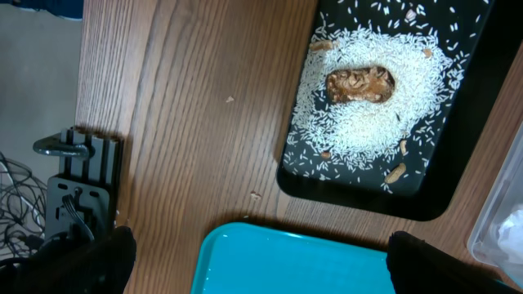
the black tray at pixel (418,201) sideways distance from gripper: 18.3 cm to the right.
fingertip approach distance the black tray: 17.9 cm.
